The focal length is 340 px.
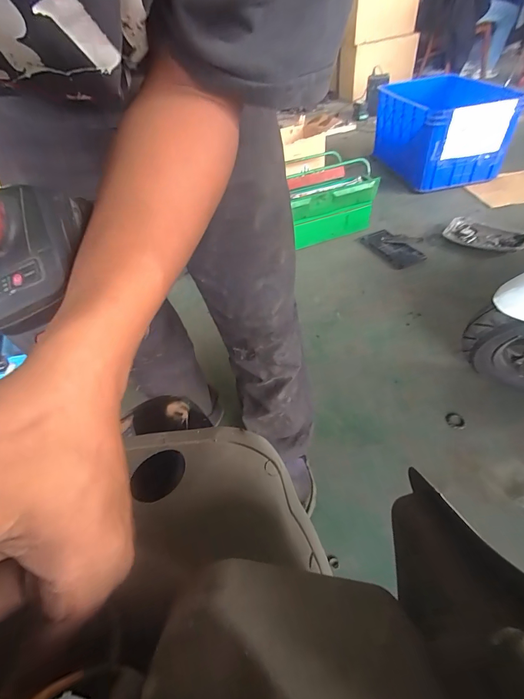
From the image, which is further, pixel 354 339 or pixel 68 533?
pixel 354 339

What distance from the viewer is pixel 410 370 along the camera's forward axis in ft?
3.315

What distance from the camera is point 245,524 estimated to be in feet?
0.712

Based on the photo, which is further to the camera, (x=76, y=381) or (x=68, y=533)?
(x=76, y=381)

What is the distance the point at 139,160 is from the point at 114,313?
0.112 meters

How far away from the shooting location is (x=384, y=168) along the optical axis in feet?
5.928

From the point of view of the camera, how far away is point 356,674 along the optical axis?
8.8cm

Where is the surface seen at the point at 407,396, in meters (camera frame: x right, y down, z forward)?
(0.404, 0.130, 0.956)

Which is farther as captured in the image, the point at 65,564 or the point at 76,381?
the point at 76,381

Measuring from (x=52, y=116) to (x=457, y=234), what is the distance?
1443 mm

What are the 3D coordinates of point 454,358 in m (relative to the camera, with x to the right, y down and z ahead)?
(0.552, 0.026, 0.987)

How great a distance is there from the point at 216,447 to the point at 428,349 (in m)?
0.934

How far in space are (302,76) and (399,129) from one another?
1783mm

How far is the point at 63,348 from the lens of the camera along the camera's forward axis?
149mm

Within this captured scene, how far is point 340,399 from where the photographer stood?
3.285 feet

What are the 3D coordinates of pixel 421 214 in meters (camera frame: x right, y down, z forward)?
(0.700, -0.592, 1.509)

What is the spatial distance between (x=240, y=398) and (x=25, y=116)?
546mm

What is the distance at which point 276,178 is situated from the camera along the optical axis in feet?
1.491

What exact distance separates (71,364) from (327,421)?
0.874 meters

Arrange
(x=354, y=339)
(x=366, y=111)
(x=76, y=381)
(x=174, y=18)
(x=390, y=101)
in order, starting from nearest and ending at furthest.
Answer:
(x=76, y=381) → (x=174, y=18) → (x=354, y=339) → (x=390, y=101) → (x=366, y=111)

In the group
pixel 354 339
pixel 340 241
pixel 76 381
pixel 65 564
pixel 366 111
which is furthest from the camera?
pixel 366 111

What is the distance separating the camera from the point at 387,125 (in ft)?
5.755

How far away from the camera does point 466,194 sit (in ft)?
5.309
